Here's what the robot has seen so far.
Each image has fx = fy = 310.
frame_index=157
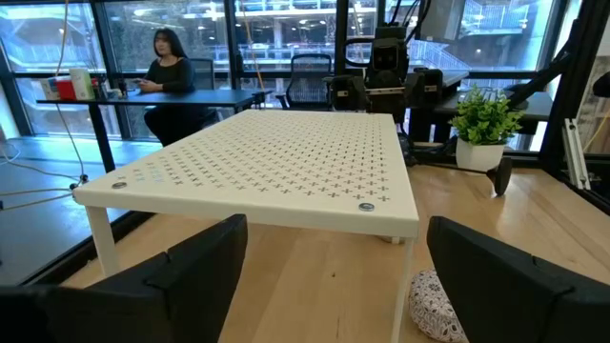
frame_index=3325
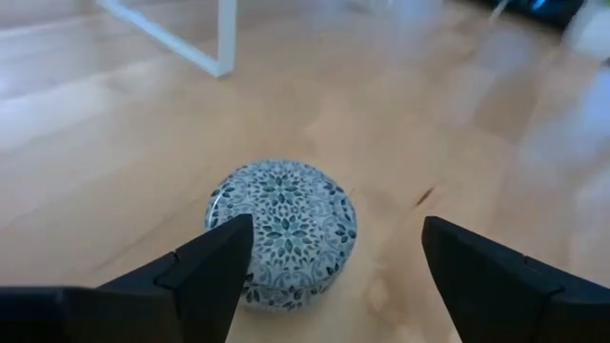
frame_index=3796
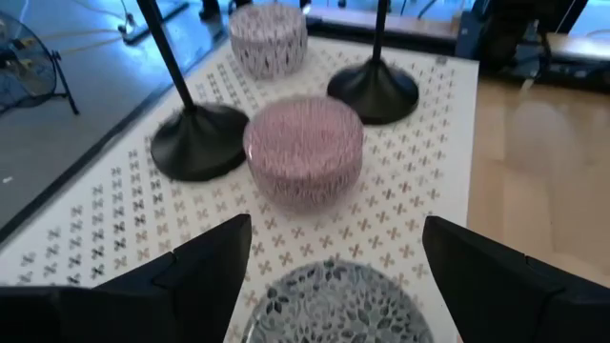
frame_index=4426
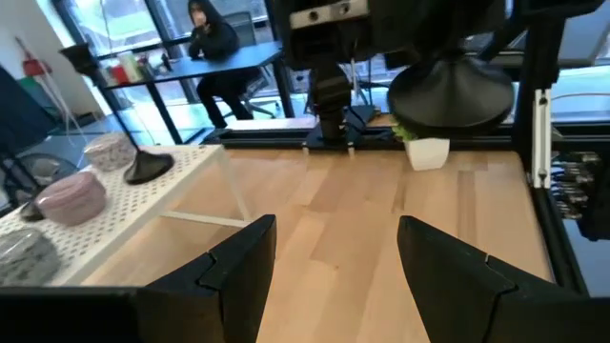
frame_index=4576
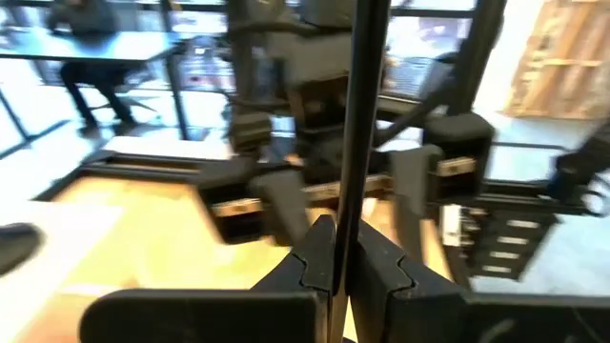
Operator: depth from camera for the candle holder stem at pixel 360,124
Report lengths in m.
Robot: 0.066 meters
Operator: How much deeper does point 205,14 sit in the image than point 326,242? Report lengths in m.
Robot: 3.019 meters
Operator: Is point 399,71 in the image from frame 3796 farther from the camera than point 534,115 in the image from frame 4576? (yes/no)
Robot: no
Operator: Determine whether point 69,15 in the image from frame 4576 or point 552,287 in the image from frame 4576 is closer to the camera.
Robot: point 552,287 in the image from frame 4576
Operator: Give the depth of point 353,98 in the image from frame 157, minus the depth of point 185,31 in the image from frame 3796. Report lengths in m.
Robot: -2.056 meters
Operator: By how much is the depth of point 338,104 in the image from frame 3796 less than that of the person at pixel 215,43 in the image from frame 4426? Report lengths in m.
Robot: 2.596 meters
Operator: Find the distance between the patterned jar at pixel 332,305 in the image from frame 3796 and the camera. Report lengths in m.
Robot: 0.105 meters
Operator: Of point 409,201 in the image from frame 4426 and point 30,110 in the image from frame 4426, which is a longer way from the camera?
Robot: point 30,110 in the image from frame 4426
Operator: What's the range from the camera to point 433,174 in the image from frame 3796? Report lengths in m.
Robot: 0.188 meters
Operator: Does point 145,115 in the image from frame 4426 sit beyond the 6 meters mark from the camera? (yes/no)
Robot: no
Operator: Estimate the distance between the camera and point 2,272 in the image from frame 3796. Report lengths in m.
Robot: 0.160 meters
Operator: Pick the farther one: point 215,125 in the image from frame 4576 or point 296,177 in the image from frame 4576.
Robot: point 215,125 in the image from frame 4576
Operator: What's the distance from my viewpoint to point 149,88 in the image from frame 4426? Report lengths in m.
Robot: 2.994 meters
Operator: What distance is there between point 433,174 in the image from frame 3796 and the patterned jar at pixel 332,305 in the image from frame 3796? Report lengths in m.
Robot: 0.117 meters
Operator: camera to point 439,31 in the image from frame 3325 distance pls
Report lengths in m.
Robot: 0.445 meters
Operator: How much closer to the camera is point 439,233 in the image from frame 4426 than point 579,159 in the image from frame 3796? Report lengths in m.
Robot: 0.302 meters
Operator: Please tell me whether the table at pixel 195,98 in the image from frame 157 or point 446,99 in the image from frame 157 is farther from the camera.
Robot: the table at pixel 195,98 in the image from frame 157
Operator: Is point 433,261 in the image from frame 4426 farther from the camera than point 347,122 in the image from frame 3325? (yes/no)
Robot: no
